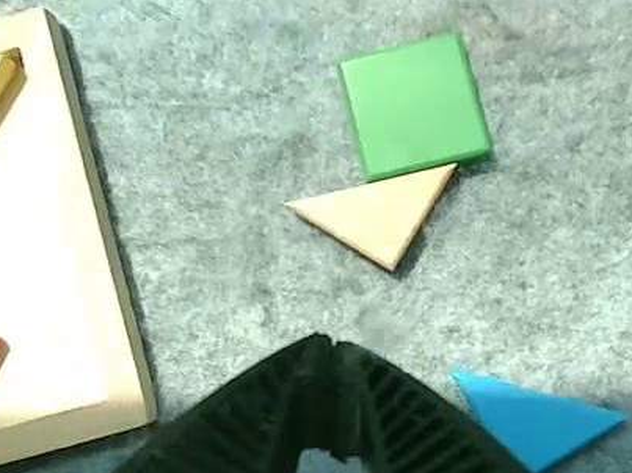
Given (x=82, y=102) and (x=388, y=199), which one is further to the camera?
(x=82, y=102)

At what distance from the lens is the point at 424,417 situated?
0.106 m

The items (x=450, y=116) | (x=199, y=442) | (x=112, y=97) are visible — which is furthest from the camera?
(x=112, y=97)

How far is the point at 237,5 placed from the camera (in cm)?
20.9

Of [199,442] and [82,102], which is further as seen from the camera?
[82,102]

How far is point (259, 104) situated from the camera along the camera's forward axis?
206mm

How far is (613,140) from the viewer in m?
0.194

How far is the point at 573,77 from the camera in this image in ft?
0.644

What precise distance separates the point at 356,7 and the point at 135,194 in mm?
84

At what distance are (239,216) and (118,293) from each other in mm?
39

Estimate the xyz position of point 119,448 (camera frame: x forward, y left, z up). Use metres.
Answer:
(0.207, 0.055, -0.060)

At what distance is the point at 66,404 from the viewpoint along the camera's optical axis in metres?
0.204

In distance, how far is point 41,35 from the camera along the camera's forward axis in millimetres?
206

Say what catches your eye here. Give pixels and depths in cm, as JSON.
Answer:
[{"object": "green square", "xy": [414, 105], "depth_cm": 19.1}, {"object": "blue triangle", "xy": [532, 422], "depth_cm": 18.6}, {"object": "tan triangle", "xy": [378, 215], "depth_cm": 19.1}]

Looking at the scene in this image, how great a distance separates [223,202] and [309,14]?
6.0cm

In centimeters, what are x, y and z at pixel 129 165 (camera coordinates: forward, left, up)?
(21.0, 5.4, 2.1)

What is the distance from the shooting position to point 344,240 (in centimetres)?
19.3
